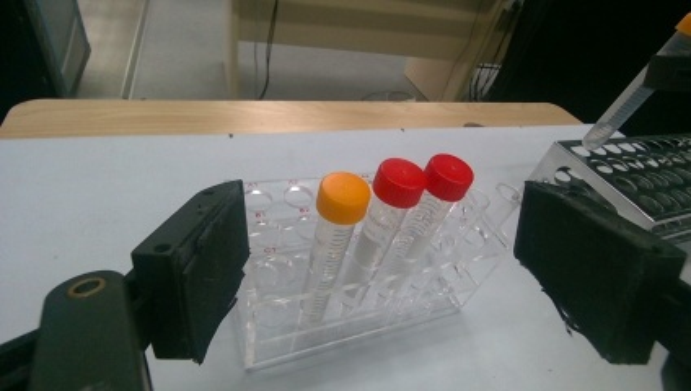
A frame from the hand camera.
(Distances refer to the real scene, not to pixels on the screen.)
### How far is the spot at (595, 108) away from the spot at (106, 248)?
141.2 cm.

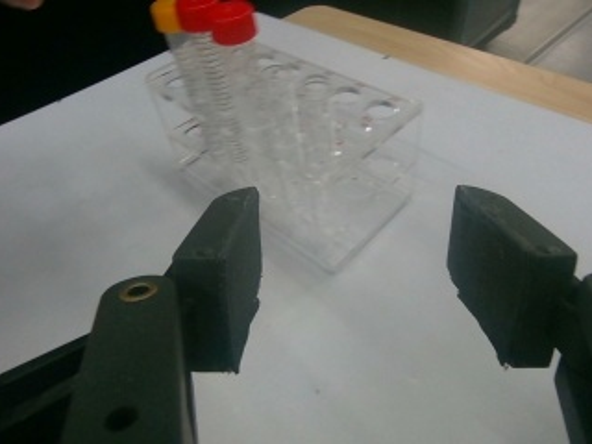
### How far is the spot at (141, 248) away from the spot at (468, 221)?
21.9 cm.

